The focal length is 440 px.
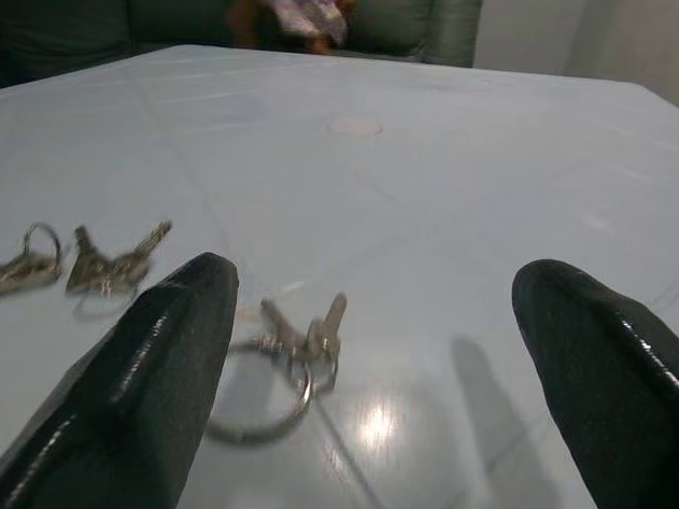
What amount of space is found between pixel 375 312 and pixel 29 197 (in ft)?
0.727

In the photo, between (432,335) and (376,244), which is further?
(376,244)

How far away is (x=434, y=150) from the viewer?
0.355 meters

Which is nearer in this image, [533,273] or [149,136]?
[533,273]

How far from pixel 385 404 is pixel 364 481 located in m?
0.027

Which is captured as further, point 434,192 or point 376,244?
point 434,192

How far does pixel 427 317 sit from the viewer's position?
185mm

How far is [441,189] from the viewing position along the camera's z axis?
29.0 cm

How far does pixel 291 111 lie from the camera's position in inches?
17.11

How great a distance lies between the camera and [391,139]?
1.221ft

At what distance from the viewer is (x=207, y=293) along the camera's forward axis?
80 mm

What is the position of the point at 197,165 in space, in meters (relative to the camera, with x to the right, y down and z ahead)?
(-0.102, -0.064, 0.313)

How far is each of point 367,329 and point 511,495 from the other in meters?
0.075

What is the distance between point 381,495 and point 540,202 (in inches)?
8.64

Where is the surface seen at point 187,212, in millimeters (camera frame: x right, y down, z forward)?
(-88, -24, 252)

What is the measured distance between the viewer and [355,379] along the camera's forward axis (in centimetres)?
15.7

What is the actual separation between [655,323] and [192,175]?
280 millimetres

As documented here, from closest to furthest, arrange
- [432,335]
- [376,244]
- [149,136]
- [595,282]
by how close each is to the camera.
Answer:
[595,282] < [432,335] < [376,244] < [149,136]

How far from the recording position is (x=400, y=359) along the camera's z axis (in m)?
0.165

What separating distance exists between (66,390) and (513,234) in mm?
233

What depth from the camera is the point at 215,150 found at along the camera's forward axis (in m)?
0.339

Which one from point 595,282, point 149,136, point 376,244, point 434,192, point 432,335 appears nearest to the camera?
point 595,282

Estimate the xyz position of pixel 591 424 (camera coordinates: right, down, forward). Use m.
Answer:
(0.042, 0.028, 0.073)
